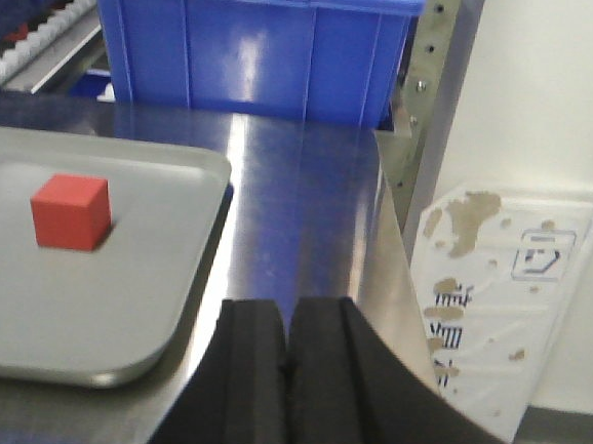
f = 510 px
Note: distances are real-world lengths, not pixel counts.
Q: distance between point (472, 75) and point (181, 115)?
As the crow flies, point (472, 75) to point (181, 115) is 0.463 metres.
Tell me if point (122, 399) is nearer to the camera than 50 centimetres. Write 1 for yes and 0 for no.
1
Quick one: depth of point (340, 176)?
The range from the camera to point (340, 176) is 0.473 metres.
